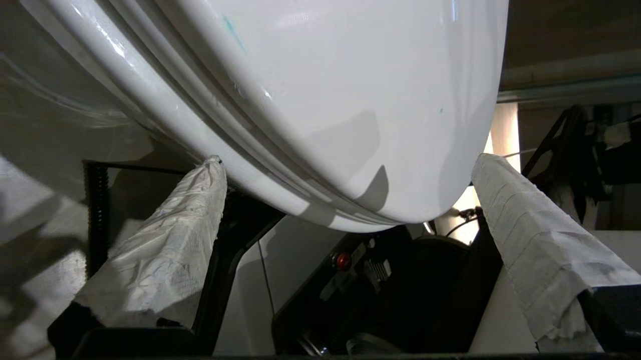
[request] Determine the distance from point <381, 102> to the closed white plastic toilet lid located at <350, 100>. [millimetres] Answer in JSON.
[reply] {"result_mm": 23}
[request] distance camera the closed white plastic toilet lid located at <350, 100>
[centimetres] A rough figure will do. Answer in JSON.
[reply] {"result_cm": 13}
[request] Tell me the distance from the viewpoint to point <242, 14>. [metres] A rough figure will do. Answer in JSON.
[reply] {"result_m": 0.09}
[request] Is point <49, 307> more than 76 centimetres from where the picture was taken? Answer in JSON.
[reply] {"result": false}
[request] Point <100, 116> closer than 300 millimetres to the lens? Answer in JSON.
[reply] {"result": false}
